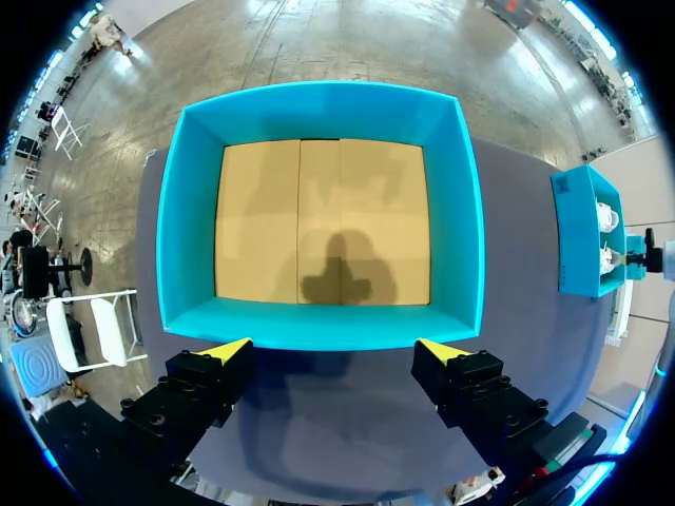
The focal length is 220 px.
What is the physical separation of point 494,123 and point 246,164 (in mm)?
1741

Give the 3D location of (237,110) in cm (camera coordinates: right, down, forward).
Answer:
(-13.5, -20.5, 23.7)

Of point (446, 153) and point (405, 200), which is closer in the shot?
point (446, 153)

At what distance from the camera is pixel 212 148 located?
11.68 inches

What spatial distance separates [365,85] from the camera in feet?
0.673

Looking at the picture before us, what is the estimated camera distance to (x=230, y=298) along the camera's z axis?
0.337 metres

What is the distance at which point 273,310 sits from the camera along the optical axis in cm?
29.9

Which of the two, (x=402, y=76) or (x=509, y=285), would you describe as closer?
(x=509, y=285)

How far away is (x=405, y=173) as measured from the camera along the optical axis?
33.7cm

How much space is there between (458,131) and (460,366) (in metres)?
0.270

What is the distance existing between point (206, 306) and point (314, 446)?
35.9 centimetres

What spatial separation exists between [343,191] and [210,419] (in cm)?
33.1

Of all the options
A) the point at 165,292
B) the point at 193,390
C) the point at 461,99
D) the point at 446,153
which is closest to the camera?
the point at 193,390

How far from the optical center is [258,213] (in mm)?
337

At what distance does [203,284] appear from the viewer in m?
0.299

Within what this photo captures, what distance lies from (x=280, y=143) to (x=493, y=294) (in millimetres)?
475

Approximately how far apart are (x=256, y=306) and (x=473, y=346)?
0.394m

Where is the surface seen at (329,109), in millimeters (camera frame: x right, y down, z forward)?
(-8, -203, 255)

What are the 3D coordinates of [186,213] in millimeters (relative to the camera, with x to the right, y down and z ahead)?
(-205, -61, 252)

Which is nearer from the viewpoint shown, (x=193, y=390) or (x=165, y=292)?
(x=193, y=390)

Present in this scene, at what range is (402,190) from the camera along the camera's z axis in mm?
337

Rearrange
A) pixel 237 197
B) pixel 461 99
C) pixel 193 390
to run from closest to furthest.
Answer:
pixel 193 390
pixel 237 197
pixel 461 99

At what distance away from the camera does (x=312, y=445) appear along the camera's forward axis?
34.1 cm
